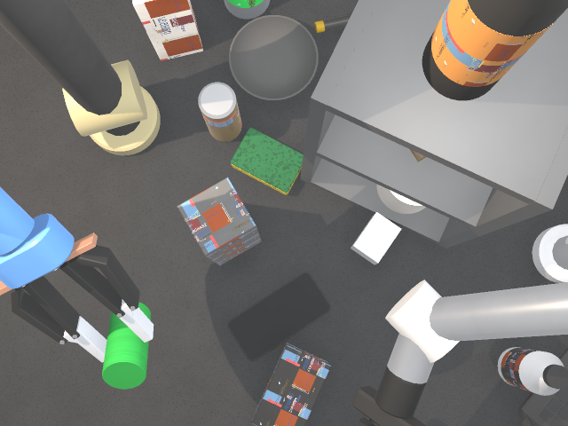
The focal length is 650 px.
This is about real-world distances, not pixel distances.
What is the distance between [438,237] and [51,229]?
61.9cm

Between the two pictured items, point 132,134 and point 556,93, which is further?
point 132,134

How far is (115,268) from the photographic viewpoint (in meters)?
0.589

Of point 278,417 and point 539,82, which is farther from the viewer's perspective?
point 278,417

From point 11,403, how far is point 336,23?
2.522 feet

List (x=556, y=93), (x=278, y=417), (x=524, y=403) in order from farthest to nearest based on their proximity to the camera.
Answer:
(x=524, y=403) → (x=278, y=417) → (x=556, y=93)

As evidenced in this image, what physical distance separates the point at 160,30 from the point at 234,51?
13.1cm

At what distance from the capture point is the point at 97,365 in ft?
3.226

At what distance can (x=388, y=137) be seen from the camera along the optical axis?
2.075 ft

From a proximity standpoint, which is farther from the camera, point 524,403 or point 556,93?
point 524,403

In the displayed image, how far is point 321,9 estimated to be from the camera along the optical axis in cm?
106.5

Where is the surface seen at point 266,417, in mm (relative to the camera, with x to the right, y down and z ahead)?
(-24, 282, 899)

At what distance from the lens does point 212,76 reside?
104.9cm

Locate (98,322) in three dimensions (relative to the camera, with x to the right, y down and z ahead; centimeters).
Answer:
(-28.3, 16.7, 99.2)

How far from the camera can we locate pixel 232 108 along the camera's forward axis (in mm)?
904

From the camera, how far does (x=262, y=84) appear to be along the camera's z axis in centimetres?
104.2

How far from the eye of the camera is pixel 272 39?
1.052m

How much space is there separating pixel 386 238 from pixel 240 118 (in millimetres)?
298

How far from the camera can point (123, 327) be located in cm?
64.2

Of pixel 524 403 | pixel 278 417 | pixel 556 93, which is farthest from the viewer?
pixel 524 403

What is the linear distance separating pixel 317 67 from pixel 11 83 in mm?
492

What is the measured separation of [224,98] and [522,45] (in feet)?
1.592

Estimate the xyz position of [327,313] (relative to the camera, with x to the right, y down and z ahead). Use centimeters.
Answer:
(6.7, 15.3, 99.5)
